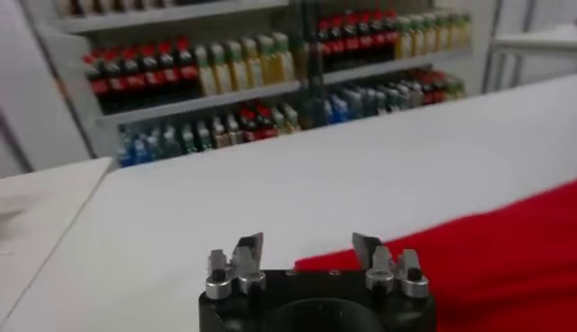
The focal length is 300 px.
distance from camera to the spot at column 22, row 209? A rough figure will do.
0.5 meters
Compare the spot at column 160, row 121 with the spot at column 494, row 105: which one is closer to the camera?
The spot at column 494, row 105
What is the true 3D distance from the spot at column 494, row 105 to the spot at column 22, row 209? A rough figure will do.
0.9 meters
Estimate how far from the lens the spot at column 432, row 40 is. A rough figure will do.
1.5 meters
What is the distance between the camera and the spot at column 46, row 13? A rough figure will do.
1.1 meters
